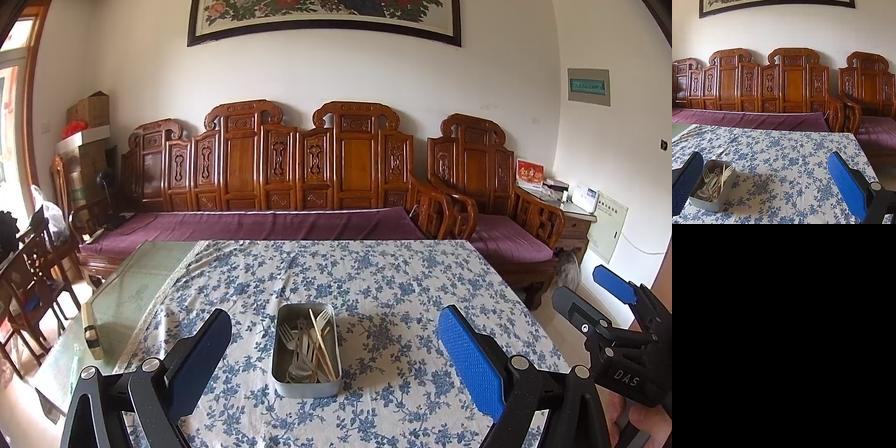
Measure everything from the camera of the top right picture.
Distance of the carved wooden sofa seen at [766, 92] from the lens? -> 60.2 inches
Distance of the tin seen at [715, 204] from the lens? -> 13.9 inches
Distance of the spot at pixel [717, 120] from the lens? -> 51.3 inches
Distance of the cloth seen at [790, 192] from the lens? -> 18.5 inches
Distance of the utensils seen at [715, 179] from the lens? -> 18.6 inches
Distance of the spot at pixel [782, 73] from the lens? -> 58.9 inches
